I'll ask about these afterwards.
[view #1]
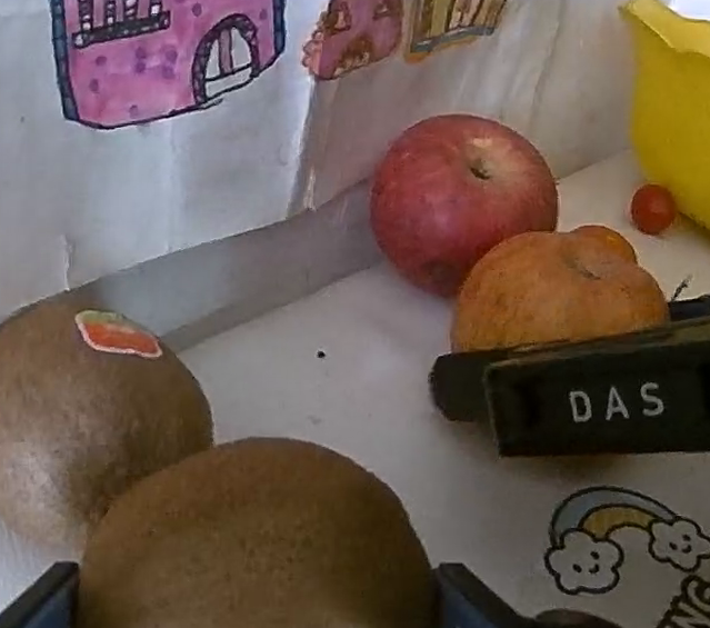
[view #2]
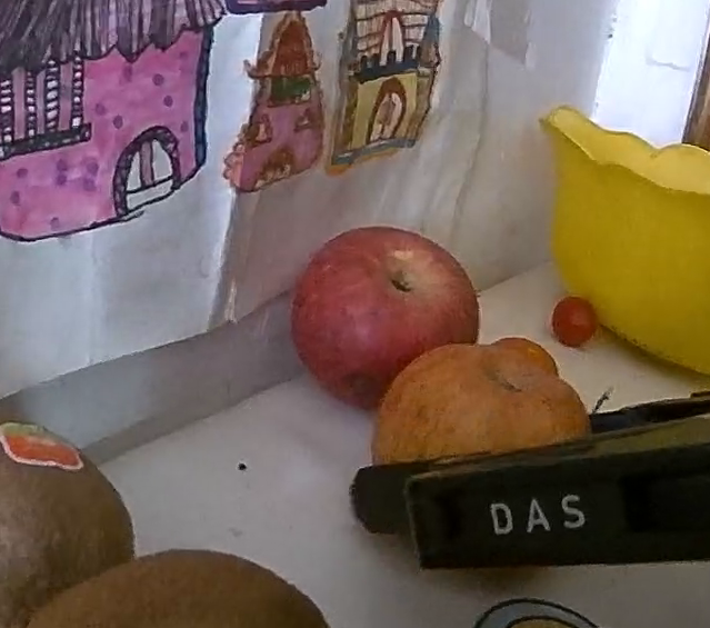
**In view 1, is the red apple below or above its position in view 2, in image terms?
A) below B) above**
B)

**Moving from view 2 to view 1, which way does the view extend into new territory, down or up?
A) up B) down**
B)

